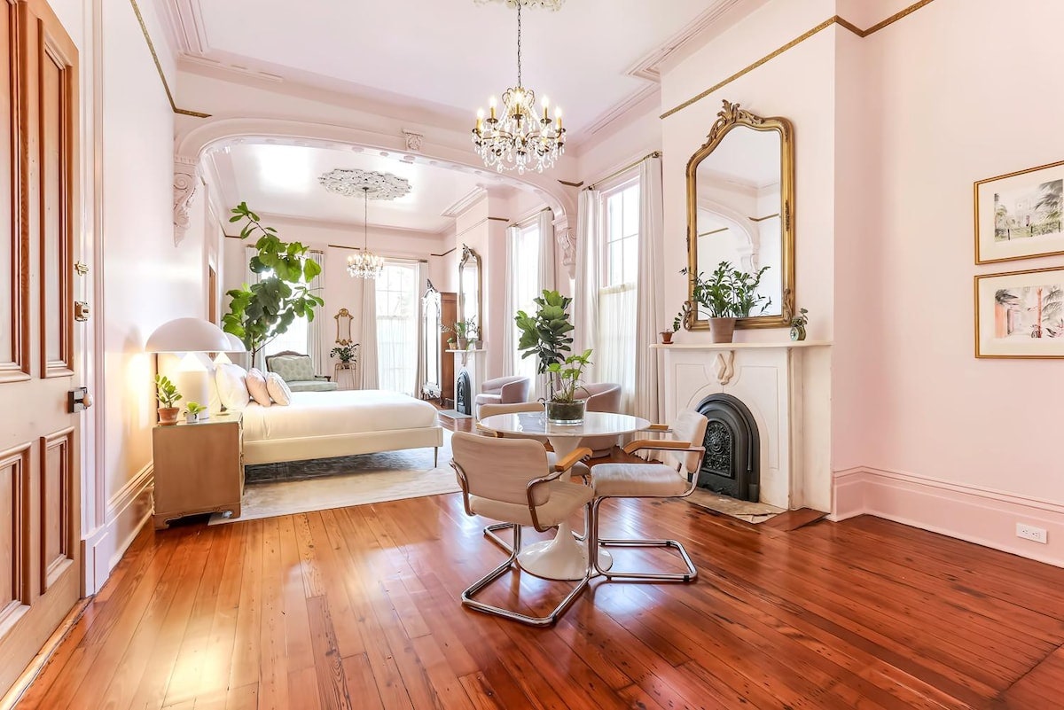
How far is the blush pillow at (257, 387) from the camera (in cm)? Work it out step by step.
Edge pixels: (251, 368), (262, 406)
Real size ~ 36.2 cm
Size in pixels = sqrt((262 - 251)**2 + (406 - 368)**2) = 40 px
Focal length ~ 500 px
Distance = focal length * real size / size in pixels = 500 * 36.2 / 40 = 452.5 cm
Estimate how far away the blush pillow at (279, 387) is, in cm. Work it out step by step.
Edge pixels: (271, 372), (285, 406)
Real size ~ 34.1 cm
Size in pixels = sqrt((285 - 271)**2 + (406 - 372)**2) = 37 px
Distance = focal length * real size / size in pixels = 500 * 34.1 / 37 = 460.8 cm
